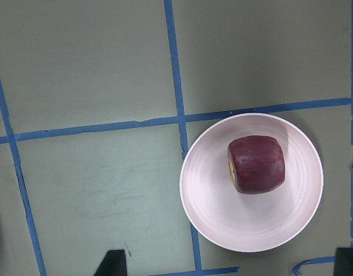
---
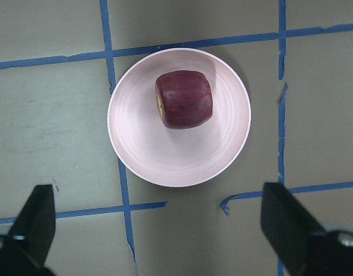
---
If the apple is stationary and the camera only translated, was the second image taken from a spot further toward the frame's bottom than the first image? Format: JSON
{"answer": "yes"}
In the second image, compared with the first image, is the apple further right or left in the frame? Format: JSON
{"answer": "left"}
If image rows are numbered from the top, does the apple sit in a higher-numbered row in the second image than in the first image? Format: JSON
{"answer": "no"}
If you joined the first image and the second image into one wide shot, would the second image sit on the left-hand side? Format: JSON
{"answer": "no"}
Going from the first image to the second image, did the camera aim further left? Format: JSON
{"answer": "no"}
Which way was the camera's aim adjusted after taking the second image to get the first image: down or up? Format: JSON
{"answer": "up"}
